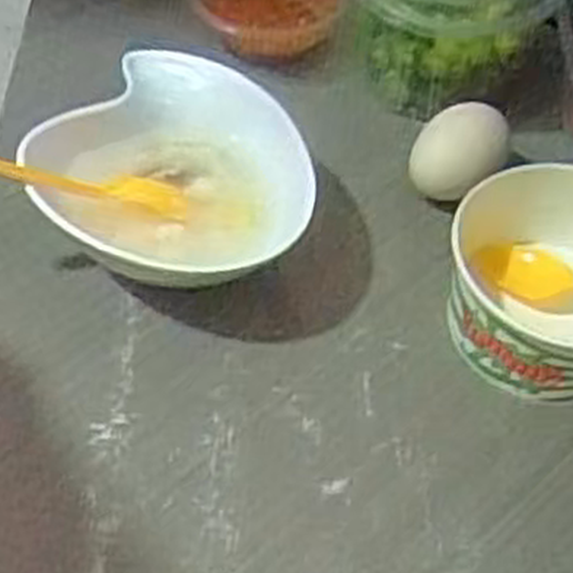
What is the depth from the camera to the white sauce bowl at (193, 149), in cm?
47.9
